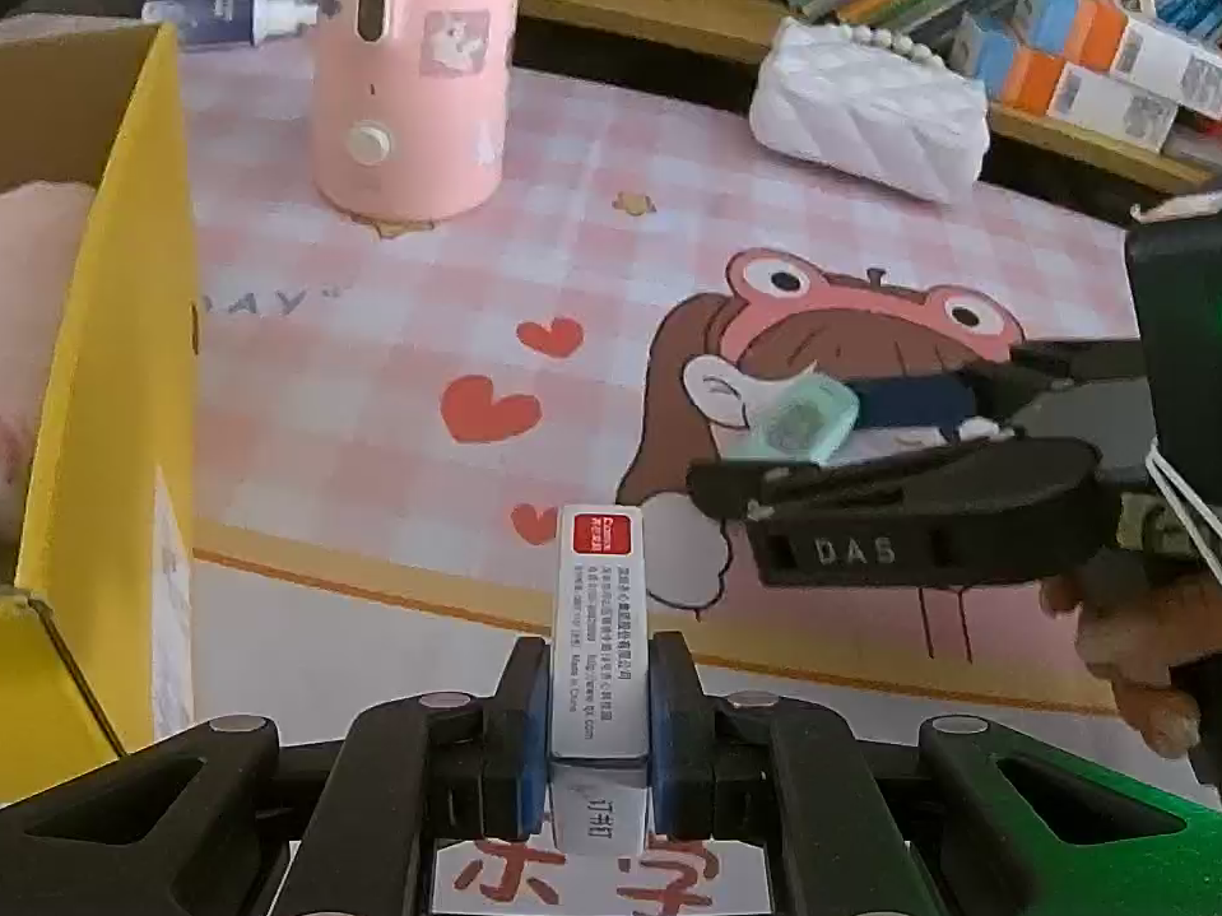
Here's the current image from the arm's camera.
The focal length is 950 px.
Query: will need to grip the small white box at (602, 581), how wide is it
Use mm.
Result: 13 millimeters.
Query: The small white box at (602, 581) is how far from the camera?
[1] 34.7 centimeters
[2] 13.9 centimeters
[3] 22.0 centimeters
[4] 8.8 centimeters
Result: [2]
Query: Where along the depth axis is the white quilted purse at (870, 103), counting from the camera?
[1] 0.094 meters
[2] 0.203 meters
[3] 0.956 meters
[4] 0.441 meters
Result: [4]
